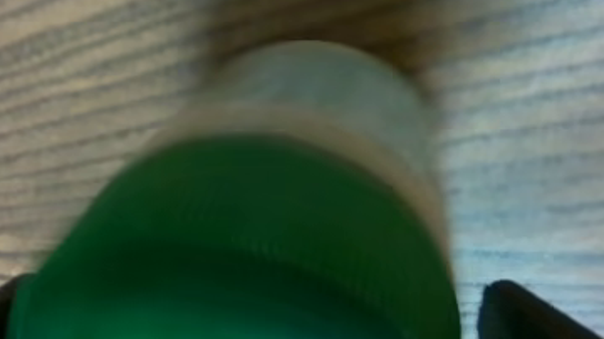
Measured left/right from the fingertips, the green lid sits 0.4 cm to the left.
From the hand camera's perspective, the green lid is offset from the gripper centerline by 2.3 cm up.
